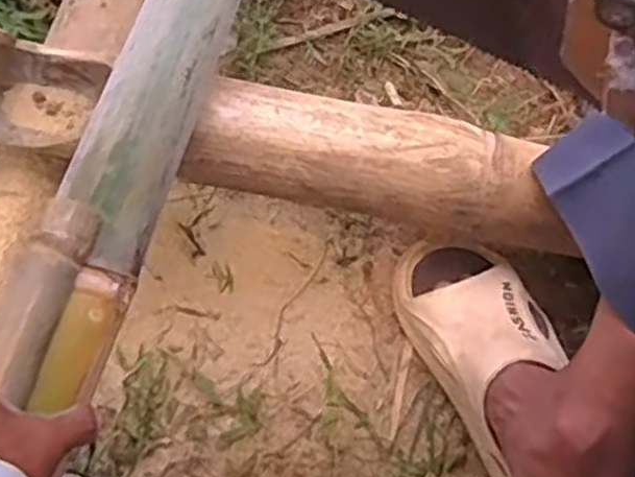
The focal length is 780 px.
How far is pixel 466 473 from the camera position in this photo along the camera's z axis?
693 mm

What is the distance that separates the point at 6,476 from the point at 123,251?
15.0 centimetres

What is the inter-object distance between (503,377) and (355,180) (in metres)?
0.192

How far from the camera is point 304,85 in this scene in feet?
2.606

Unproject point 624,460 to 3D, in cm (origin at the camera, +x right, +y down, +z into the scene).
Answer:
(21.8, 15.5, 57.0)

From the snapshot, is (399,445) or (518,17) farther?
(399,445)

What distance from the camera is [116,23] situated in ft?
2.336

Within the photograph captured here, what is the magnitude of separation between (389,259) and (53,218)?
0.343 metres

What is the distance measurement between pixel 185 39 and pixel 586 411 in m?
0.381

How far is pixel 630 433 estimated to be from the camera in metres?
0.564

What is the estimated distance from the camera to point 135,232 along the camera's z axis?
20.27 inches

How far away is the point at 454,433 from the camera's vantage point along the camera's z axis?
2.291 ft

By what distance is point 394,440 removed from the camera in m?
0.692

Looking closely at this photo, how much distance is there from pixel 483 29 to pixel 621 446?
343 mm

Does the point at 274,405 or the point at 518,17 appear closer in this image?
the point at 518,17

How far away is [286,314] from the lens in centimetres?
72.4

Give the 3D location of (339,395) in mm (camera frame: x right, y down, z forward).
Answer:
(20, 131, 701)

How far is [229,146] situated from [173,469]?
27.3 centimetres

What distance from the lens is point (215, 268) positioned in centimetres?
72.1

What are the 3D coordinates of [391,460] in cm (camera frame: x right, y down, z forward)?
(6.4, 18.3, 68.9)
